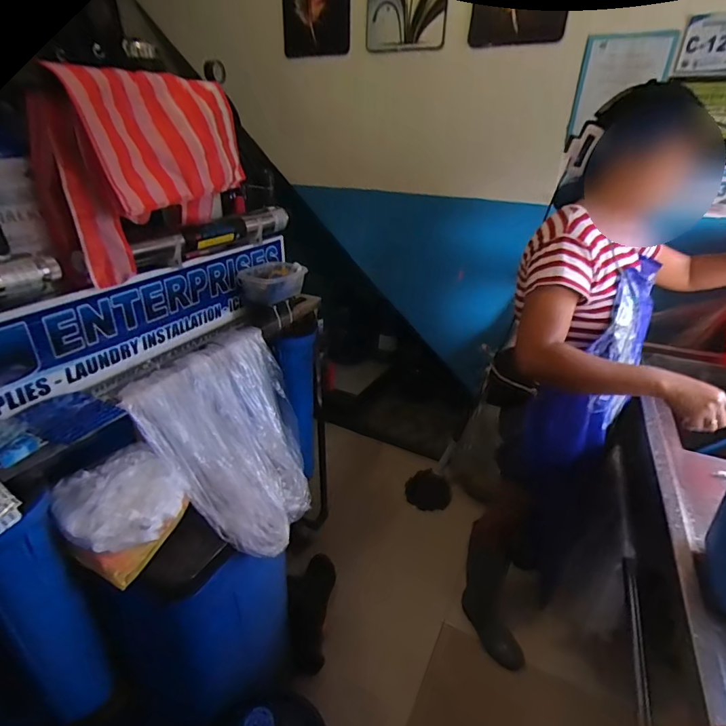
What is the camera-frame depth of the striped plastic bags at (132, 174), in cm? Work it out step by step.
Edge pixels: (111, 67), (111, 287)
Real size across the view ≈ 39.8 cm
Size in the image = 287 − 67 = 220 px
Focal length ≈ 430 px
Depth = focal length × real size ÷ size in the image = 430 × 39.8 ÷ 220 = 77.8 cm
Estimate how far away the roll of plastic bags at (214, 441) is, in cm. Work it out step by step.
Edge pixels: (178, 359), (282, 553)
Real size across the view ≈ 44.9 cm
Size in the image = √((282 − 178)² + (553 − 359)²) = 220 px
Depth = focal length × real size ÷ size in the image = 430 × 44.9 ÷ 220 = 87.8 cm
